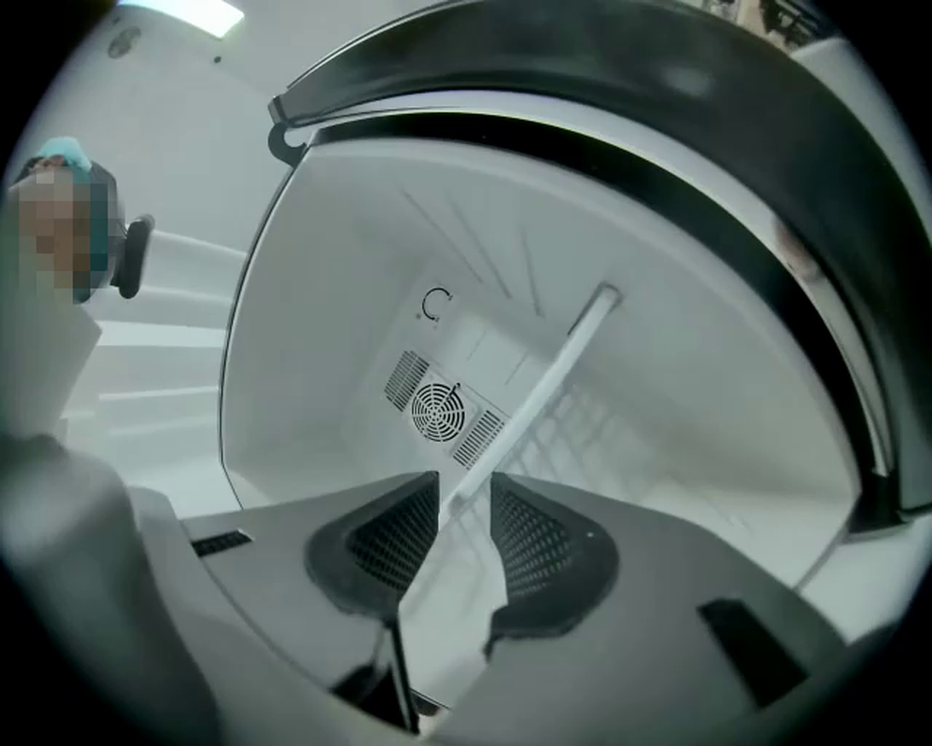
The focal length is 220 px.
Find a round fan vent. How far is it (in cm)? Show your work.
Pixel: (439, 413)
Edges: (438, 383), (438, 440)
Size in pixels = 440 - 383 = 57 px
Actual size ≈ 8.1 cm
Depth = focal length · actual size / size in pixels = 220 · 8.1 / 57 = 31.3 cm
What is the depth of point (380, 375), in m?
0.334
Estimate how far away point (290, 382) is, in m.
0.225
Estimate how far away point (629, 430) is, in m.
0.210
